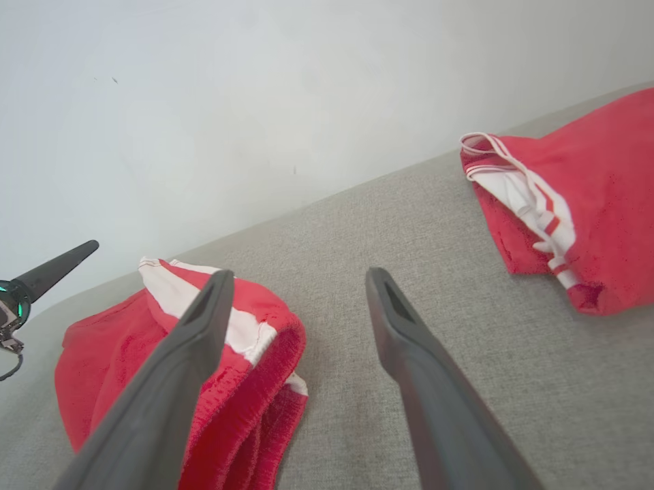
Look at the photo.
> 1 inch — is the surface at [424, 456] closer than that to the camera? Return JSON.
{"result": false}
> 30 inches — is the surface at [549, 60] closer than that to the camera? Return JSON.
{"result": true}
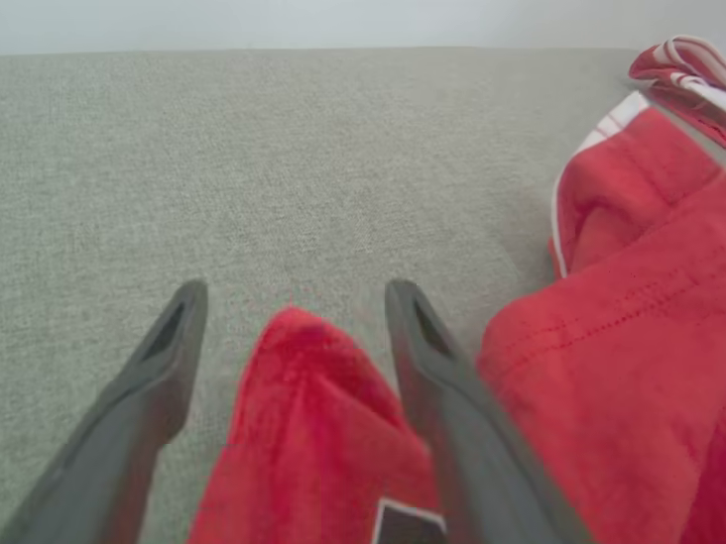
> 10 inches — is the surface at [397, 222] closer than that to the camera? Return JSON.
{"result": true}
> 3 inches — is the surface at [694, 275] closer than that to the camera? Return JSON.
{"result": false}
